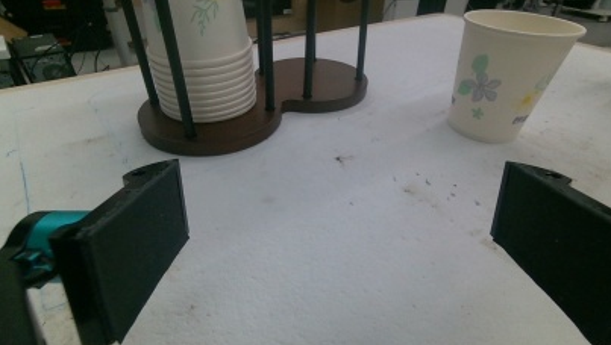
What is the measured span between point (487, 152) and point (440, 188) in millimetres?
65

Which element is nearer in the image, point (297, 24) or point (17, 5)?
point (17, 5)

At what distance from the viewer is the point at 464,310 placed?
0.448ft

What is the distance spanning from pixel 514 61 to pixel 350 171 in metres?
0.126

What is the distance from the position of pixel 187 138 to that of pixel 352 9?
8.375 ft

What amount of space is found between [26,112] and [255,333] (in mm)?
266

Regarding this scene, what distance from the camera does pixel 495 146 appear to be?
0.242m

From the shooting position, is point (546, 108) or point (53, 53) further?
point (53, 53)

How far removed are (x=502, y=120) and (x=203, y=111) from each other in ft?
0.693

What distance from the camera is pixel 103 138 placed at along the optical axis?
9.28 inches

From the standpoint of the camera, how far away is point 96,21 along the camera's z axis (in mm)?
2100

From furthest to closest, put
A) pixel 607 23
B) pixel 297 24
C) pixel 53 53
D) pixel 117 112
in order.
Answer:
pixel 607 23, pixel 297 24, pixel 53 53, pixel 117 112

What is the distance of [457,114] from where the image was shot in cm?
25.2

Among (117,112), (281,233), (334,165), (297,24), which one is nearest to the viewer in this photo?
(281,233)

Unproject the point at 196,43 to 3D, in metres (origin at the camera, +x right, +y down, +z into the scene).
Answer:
(-0.067, -0.079, 0.201)

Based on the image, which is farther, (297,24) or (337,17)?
(297,24)

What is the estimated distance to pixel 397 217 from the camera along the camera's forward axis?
180mm

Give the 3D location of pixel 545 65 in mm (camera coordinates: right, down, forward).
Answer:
(153, -68, 206)

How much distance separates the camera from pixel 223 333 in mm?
127

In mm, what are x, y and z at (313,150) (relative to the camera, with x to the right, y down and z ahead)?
(5, -15, 230)

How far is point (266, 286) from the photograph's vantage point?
0.143 metres

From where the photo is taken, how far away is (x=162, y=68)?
0.214 m

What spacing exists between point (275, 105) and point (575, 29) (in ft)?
0.691
